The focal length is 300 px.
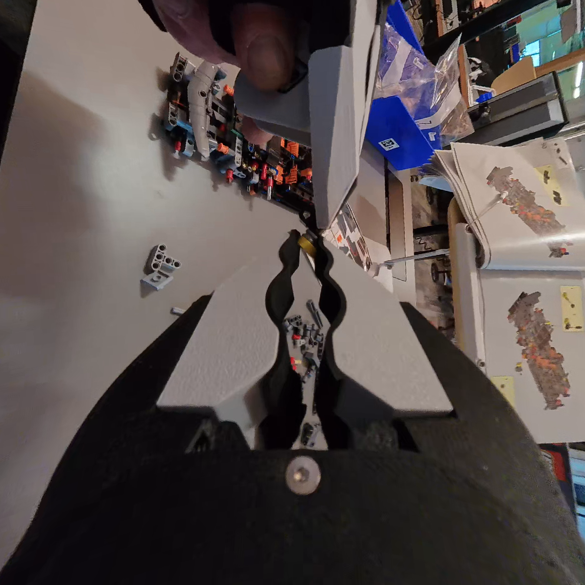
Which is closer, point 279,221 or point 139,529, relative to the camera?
point 139,529

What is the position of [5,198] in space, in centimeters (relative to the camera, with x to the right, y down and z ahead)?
(-17.2, -5.8, 18.5)

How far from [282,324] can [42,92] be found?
28.1 cm

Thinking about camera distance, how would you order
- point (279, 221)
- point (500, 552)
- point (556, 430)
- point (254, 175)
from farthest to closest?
point (556, 430) → point (279, 221) → point (254, 175) → point (500, 552)

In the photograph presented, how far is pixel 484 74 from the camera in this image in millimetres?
1823

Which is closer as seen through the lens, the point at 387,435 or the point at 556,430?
the point at 387,435

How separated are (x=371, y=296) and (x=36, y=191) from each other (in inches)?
8.85

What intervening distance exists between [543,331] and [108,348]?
531 mm

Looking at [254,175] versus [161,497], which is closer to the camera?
[161,497]

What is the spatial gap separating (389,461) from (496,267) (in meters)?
0.45

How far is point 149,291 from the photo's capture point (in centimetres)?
24.8

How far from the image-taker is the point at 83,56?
21.4 centimetres

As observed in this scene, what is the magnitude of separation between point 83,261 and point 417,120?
1.871ft

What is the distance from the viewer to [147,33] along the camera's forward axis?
0.25 metres

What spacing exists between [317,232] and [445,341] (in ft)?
0.26

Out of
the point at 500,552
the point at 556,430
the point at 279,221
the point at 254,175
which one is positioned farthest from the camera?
the point at 556,430

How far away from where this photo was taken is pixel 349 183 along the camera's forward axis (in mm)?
121

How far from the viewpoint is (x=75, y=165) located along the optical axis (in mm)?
211

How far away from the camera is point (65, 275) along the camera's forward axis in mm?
207

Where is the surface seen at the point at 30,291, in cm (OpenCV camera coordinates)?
(-16.1, -0.2, 19.4)

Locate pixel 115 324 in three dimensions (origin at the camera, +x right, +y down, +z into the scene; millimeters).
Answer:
(-129, 22, 229)

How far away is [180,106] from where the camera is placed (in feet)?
0.87

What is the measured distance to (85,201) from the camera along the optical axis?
216mm
